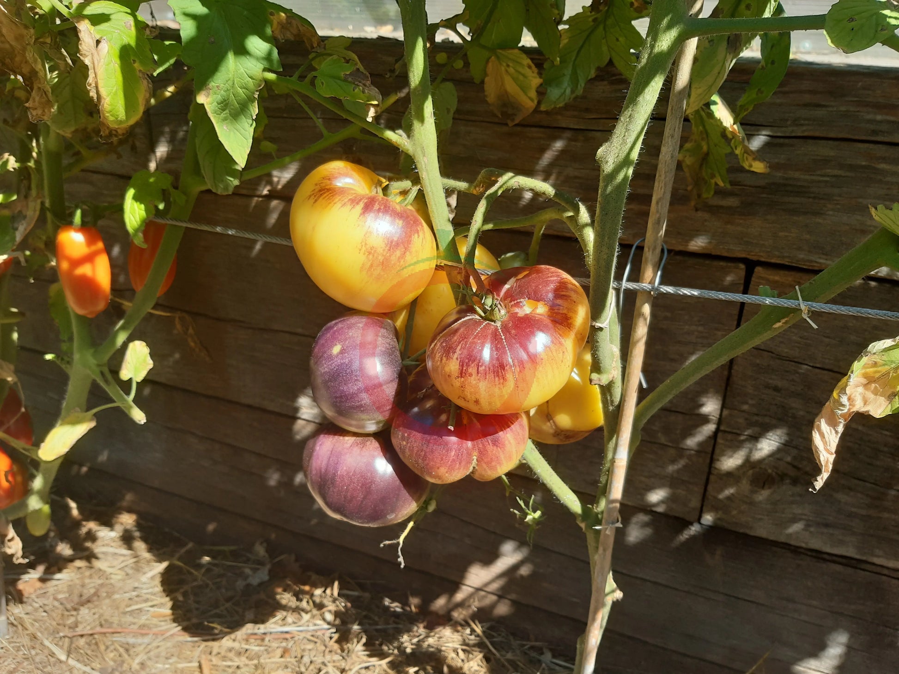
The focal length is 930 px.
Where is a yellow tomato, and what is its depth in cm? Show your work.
Location: (361, 240)
Endpoints: (303, 181), (415, 297)
Apparent span = √((415 − 303)² + (297 − 181)²) = 161 px
Real span ≈ 7.8 cm
Depth = focal length × real span ÷ apparent span = 930 × 7.8 ÷ 161 = 45.1 cm
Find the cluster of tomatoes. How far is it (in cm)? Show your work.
Location: (449, 344)
Endpoints: (317, 169), (501, 473)
Apparent span = √((501 − 317)² + (473 − 169)²) = 355 px
Real span ≈ 17.4 cm
Depth = focal length × real span ÷ apparent span = 930 × 17.4 ÷ 355 = 45.6 cm
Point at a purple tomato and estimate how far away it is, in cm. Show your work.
Location: (361, 478)
Endpoints: (306, 448), (416, 508)
Apparent span = √((416 − 306)² + (508 − 448)²) = 125 px
Real span ≈ 6.6 cm
Depth = focal length × real span ÷ apparent span = 930 × 6.6 ÷ 125 = 49.1 cm
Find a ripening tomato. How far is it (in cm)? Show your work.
Location: (512, 342)
Endpoints: (445, 394), (580, 286)
Apparent span = √((580 − 445)² + (394 − 286)²) = 173 px
Real span ≈ 7.8 cm
Depth = focal length × real span ÷ apparent span = 930 × 7.8 ÷ 173 = 41.9 cm
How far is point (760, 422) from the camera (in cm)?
58.1
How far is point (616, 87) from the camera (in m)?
0.552
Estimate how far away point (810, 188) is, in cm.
52.7
